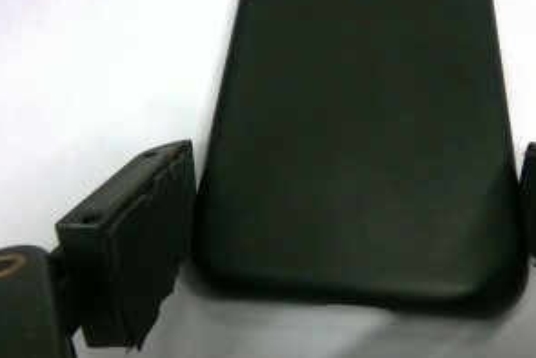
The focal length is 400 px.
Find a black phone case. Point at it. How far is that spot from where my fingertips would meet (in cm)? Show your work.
Where the fingertips would meet: pixel (353, 177), depth ≈ 11.4 cm
Black phone case: pixel (358, 211), depth ≈ 8.8 cm
Ahead = object depth - fingertip depth = 8.8 - 11.4 = -2.6 cm
Right of the fingertips ≈ -0.1 cm
Down from the fingertips ≈ 0.6 cm
Straight-line distance = √(ahead² + right² + down²) = √((-2.6)² + (-0.1)² + 0.6²) = 2.7 cm
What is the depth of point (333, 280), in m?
0.08
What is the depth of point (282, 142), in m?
0.10
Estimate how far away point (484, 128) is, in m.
0.10
